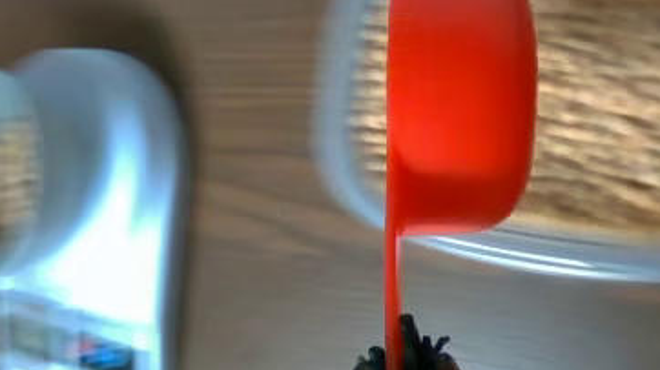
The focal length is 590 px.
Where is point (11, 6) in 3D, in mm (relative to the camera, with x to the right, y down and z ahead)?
(-236, -134, 467)

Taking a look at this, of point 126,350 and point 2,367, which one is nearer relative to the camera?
point 126,350

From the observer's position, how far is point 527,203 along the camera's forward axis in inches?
8.24

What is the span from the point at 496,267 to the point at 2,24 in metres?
0.413

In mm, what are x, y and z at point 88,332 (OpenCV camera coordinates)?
(-148, 91, 378)

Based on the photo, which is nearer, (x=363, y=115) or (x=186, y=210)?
(x=363, y=115)

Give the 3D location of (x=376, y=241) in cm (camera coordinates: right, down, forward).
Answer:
(2.4, 2.9, 30.1)

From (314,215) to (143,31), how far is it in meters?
0.176

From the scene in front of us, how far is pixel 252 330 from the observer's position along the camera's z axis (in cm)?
33.9

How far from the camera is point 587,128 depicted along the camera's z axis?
202 millimetres

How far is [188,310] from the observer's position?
1.193 feet

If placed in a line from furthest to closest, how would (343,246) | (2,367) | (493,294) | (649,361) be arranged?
(2,367) → (343,246) → (493,294) → (649,361)

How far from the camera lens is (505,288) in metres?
0.266

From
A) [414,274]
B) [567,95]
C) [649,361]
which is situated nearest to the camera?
[567,95]

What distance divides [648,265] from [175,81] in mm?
293

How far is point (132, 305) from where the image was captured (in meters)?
0.357

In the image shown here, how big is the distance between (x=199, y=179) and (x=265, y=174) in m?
0.049

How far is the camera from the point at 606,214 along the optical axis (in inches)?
7.71

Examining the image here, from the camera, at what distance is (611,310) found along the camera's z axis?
0.242 m

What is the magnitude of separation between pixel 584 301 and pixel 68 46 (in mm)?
375

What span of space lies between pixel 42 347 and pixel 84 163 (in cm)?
14.1

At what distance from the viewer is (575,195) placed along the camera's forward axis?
0.202 m

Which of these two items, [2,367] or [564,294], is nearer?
[564,294]
